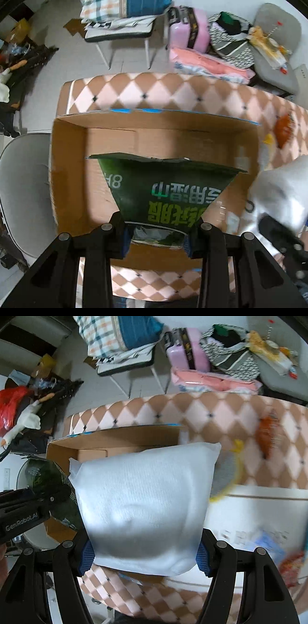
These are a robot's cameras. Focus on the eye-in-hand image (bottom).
Quick check: how far is the green pack seen at column 46, row 477 from the white soft pillow-like pack seen at column 145, row 501?

5.4 in

Estimate depth: the white soft pillow-like pack seen at column 145, row 501.

3.3 in

hey which is further back, point column 132, row 584 or point column 25, row 492

point column 132, row 584

What's the spatial distance between point column 132, row 584 and point column 54, row 504?

13.3 in

Which is the more distant of point column 76, row 420 and the green pack seen at column 46, row 477?

point column 76, row 420

Assess if point column 131, row 372 is at a larger distance from the camera than point column 54, row 504.

yes

What's the z-distance of point column 33, row 562 from the camera?

1.8 in

What's the range from the camera to point column 105, row 413?

15.0 in

